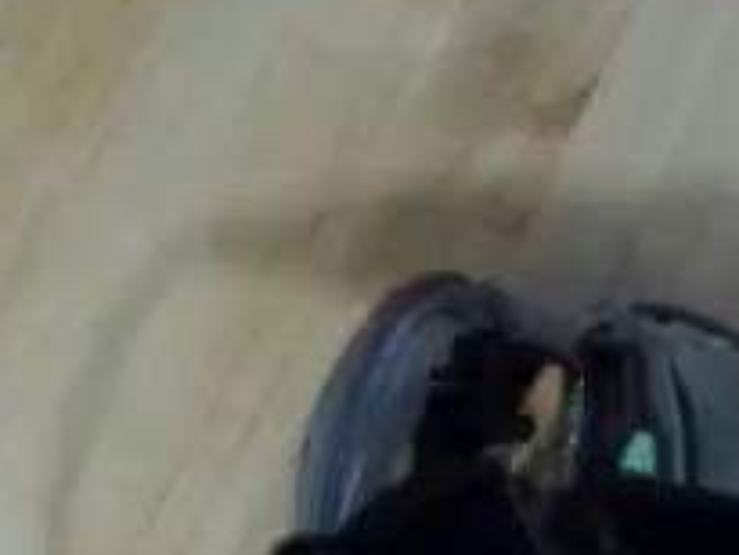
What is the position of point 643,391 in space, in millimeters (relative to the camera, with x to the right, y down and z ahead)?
(69, 29, 343)

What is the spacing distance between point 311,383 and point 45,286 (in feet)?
0.295

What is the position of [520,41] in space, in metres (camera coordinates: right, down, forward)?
(0.044, -0.070, 0.406)

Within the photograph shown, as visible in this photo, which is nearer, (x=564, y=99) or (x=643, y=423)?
(x=643, y=423)

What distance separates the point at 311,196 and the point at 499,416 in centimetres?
9.7

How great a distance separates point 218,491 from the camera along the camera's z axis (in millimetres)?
388

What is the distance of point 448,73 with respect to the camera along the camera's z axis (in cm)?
40.6

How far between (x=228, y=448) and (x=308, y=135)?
9.9 centimetres

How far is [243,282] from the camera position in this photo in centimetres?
39.9

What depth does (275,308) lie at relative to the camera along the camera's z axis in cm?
39.7

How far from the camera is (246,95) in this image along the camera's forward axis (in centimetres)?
41.0

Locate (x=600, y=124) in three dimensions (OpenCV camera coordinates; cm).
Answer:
(6.7, -4.4, 39.9)

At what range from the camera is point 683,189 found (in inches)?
15.50

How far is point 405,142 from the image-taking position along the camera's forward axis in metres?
0.403

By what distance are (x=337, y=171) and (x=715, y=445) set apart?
14.1cm

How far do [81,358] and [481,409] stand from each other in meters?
0.128

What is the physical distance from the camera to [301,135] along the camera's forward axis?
15.98 inches

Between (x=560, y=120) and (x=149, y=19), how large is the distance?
0.131 metres

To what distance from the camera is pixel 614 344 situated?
0.349 m
